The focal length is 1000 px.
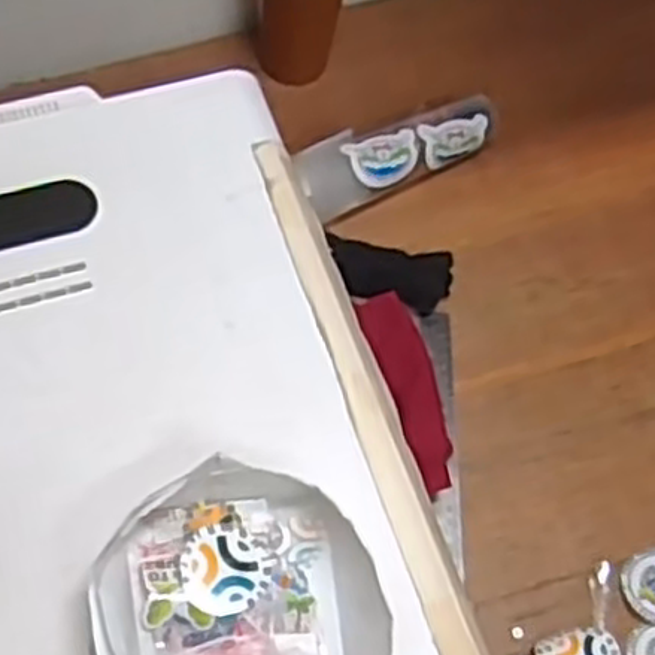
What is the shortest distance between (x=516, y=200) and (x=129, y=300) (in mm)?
443

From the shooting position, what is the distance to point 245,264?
2.245ft

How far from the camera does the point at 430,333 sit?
874 mm

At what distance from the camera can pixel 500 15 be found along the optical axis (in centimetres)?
108.7

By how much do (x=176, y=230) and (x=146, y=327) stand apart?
7.4 centimetres

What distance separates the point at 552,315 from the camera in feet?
2.964

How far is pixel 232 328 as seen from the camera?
0.664 metres

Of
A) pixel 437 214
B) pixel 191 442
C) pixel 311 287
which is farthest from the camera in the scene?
pixel 437 214

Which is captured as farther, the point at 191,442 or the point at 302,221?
the point at 302,221

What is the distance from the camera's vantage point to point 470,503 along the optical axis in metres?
0.799

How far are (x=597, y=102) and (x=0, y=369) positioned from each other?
0.672m

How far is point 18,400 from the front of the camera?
2.056ft

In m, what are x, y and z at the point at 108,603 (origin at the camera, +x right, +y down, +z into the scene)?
(-0.119, 0.148, 0.520)

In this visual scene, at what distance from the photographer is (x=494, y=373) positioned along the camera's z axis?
852 mm

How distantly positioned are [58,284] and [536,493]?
40.4 cm

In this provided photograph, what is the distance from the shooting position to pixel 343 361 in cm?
66.3

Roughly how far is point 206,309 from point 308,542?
0.569ft

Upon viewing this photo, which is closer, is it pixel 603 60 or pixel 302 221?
pixel 302 221

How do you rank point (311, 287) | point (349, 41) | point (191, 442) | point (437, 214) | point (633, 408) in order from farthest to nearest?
point (349, 41), point (437, 214), point (633, 408), point (311, 287), point (191, 442)

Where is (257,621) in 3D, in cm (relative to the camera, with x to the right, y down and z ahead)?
(-4.0, 17.0, 56.2)

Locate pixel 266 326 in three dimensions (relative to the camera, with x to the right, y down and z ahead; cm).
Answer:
(-4.1, 0.0, 66.6)

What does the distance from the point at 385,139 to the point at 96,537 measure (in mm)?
478

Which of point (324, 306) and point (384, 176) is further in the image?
point (384, 176)
